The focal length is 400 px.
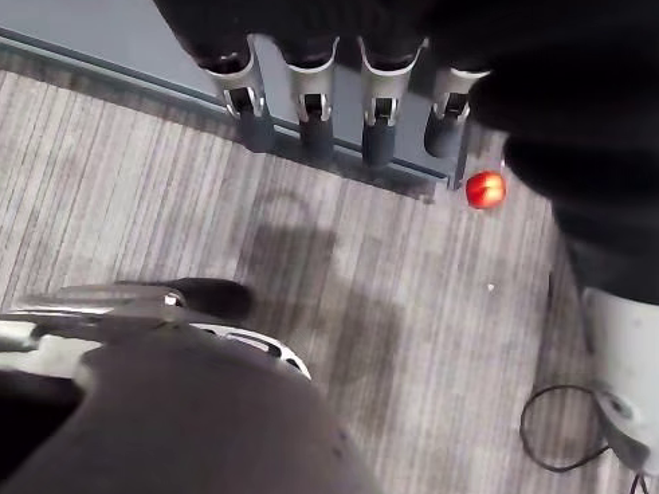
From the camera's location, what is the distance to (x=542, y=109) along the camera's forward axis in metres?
0.061

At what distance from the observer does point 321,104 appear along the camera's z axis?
0.146m

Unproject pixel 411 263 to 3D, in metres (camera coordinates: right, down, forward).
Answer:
(0.132, 0.027, 0.645)

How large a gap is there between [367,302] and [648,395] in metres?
0.539

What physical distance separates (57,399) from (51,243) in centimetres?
53.0

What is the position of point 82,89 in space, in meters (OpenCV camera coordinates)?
(-0.324, -0.208, 0.572)

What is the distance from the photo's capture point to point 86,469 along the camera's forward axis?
8.2 cm

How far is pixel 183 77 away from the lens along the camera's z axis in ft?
1.512

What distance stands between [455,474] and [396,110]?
25.37 inches

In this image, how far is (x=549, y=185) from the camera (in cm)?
7.2

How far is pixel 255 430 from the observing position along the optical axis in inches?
4.30

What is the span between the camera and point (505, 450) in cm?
63.9

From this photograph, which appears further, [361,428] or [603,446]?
[603,446]

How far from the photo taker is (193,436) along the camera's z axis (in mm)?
98

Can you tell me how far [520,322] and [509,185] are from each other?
0.236 metres

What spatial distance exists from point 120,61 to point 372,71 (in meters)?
0.418

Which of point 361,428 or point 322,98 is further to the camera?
point 361,428

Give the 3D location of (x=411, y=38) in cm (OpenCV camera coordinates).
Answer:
(1.8, -4.5, 8.7)

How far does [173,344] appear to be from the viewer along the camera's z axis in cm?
14.1

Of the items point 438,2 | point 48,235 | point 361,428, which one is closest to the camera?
point 438,2

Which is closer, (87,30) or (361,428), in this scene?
(87,30)

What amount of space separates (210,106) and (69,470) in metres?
0.441

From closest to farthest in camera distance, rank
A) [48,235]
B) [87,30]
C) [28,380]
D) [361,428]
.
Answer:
[28,380], [87,30], [48,235], [361,428]
